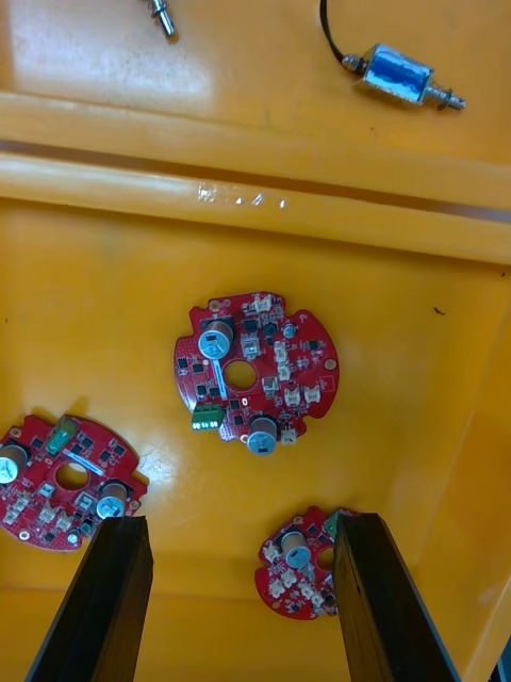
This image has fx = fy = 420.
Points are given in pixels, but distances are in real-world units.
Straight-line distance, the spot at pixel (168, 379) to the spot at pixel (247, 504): 10.3 cm.
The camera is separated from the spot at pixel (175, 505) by 27.4 cm.
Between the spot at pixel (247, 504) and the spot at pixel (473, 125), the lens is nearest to the spot at pixel (473, 125).
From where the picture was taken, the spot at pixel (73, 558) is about 28.6 cm away.
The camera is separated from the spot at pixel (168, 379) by 24.2 cm.
